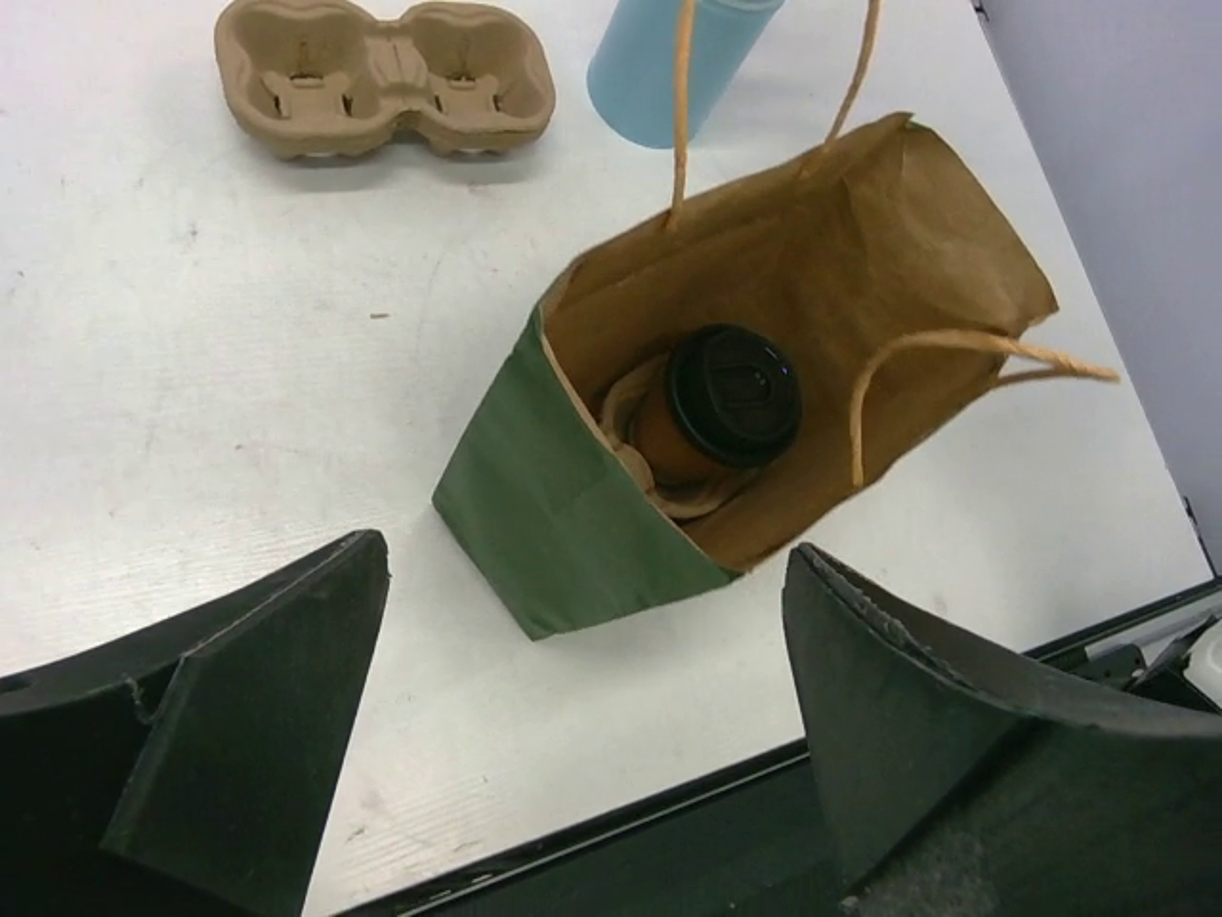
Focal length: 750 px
### Placing a thin print of this photo face down on a lightbox and looking down through the paper, which side would the bag located at column 863, row 253 appear on: left or right?
Left.

### Would a gripper entering from the left border of the photo reach the bag located at column 863, row 253 sooner than one entering from the right border?
No.

